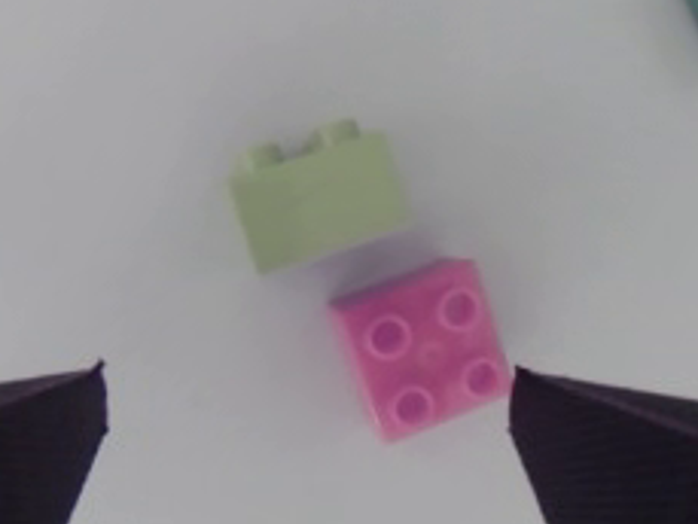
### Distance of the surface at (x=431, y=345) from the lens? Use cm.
~14.6 centimetres

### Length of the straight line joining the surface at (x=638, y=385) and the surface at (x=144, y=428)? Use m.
~0.128 metres

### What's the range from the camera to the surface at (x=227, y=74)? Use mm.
~154 millimetres

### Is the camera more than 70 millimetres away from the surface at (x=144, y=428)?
yes

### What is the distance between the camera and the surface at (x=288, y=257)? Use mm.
~128 millimetres

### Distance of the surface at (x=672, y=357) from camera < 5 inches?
no

